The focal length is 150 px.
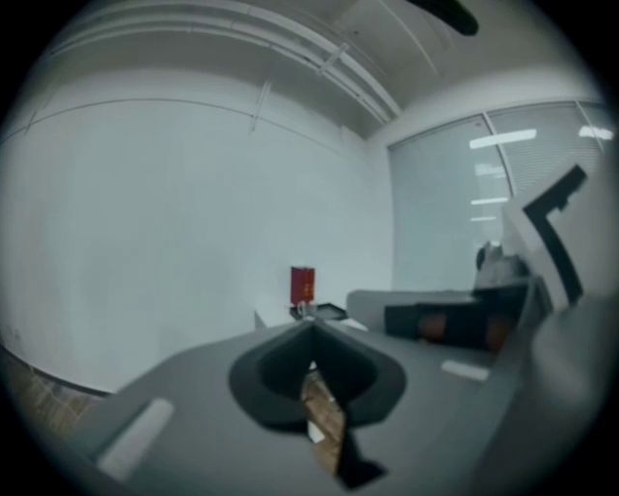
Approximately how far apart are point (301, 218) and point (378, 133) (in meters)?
1.522

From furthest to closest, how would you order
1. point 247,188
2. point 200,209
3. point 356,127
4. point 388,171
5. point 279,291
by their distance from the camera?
1. point 356,127
2. point 388,171
3. point 279,291
4. point 247,188
5. point 200,209

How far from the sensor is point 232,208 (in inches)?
31.90

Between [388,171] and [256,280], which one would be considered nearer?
[256,280]

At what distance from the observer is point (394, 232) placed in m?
1.308

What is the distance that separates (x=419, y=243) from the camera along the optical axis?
1111 mm

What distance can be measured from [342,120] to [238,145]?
4.401 feet

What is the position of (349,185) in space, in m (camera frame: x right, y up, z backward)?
(0.405, 0.627, -1.380)

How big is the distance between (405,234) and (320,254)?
2.712 feet

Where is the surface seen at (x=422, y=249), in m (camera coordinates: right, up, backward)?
(0.982, -0.017, -1.087)

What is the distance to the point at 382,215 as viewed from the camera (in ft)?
4.637

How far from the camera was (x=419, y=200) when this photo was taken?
3.649 ft

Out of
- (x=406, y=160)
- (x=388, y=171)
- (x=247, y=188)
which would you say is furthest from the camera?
(x=388, y=171)

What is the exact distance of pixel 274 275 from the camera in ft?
3.162

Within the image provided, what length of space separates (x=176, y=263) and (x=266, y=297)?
1.898ft

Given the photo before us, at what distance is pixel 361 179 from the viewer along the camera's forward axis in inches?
58.45

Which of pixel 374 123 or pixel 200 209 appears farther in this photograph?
pixel 374 123

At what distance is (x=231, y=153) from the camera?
2.576 ft

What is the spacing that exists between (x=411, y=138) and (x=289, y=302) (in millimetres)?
1932

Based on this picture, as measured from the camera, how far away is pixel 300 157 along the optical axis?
1066 mm

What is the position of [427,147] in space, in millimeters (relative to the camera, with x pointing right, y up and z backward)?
(1119, 955, -1001)

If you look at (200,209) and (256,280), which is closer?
(200,209)

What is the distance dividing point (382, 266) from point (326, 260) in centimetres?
63.0
